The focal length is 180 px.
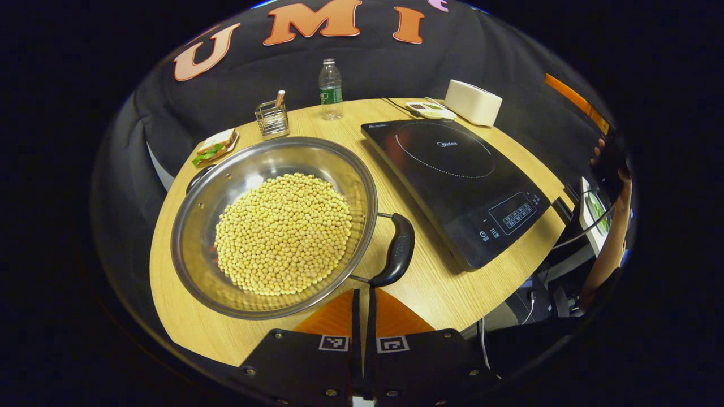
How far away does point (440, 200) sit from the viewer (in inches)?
8.59

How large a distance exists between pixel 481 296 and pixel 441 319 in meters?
0.069

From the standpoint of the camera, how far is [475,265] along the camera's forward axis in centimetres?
16.1

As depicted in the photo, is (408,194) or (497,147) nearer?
(408,194)

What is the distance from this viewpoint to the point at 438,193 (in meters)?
0.226

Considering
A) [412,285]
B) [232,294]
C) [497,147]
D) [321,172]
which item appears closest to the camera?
[232,294]

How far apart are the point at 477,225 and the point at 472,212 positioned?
0.86 inches

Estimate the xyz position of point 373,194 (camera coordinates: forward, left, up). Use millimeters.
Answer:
(175, -11, 14)

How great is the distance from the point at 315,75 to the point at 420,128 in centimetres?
48.3

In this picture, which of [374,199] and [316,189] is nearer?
[374,199]

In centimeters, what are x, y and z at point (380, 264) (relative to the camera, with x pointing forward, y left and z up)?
(21.5, -2.5, -8.2)

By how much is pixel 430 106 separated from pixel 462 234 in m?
0.595

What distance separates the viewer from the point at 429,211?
21.2 cm

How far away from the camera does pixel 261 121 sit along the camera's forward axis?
14.65 inches

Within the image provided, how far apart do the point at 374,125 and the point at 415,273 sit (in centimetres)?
32.3

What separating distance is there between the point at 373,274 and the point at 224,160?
0.975ft

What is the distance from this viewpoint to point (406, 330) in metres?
0.076

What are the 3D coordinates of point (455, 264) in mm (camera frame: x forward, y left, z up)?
(210, -127, -89)

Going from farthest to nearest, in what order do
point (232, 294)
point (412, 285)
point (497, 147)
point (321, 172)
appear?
point (497, 147) > point (321, 172) > point (412, 285) > point (232, 294)

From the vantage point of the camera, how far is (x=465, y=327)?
0.151 m

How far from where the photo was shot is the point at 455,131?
1.114 feet

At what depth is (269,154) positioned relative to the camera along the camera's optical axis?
0.259m

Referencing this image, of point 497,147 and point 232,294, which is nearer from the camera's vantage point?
point 232,294
